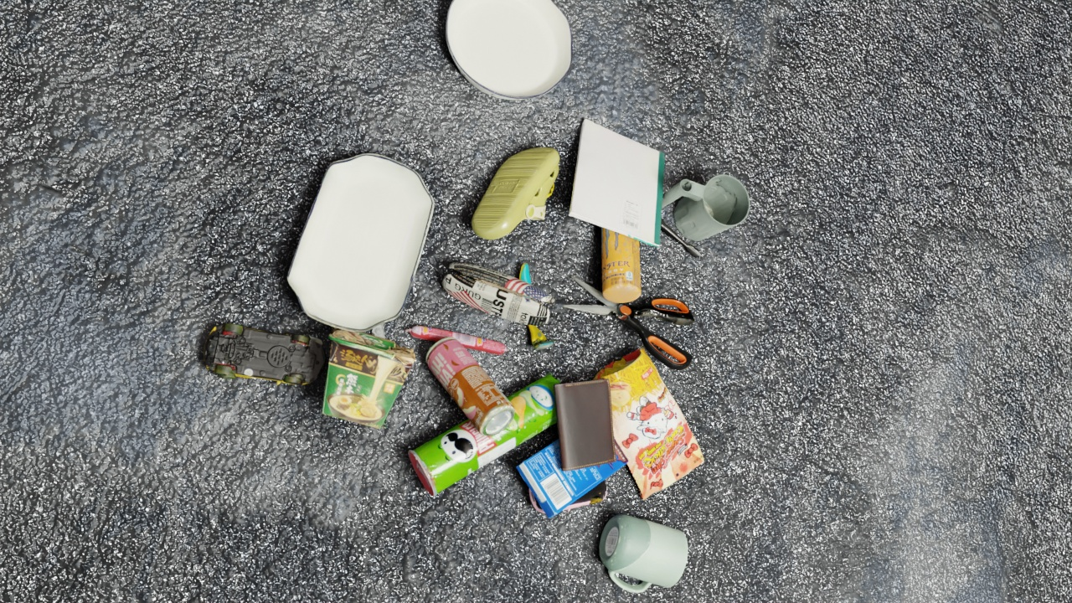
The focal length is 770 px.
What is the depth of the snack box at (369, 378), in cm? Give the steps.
Opposite edges: (329, 338), (415, 361)
True size across the view ≈ 11.8 cm
Size in the image = sqrt((415 - 329)^2 + (361 - 338)^2) = 89 px
Depth = focal length * true size / size in the image = 770 * 11.8 / 89 = 102.1 cm
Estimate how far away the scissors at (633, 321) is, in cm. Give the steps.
Opposite edges: (565, 304), (681, 369)
True size across the view ≈ 20.5 cm
Size in the image = sqrt((681 - 565)^2 + (369 - 304)^2) = 133 px
Depth = focal length * true size / size in the image = 770 * 20.5 / 133 = 118.7 cm
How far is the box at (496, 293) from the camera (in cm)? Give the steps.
Opposite edges: (443, 276), (551, 312)
True size across the view ≈ 16.4 cm
Size in the image = sqrt((551 - 443)^2 + (312 - 276)^2) = 114 px
Depth = focal length * true size / size in the image = 770 * 16.4 / 114 = 110.8 cm
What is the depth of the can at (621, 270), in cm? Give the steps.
Opposite edges: (619, 233), (620, 303)
True size across the view ≈ 10.7 cm
Size in the image = sqrt((620 - 619)^2 + (303 - 233)^2) = 70 px
Depth = focal length * true size / size in the image = 770 * 10.7 / 70 = 117.7 cm
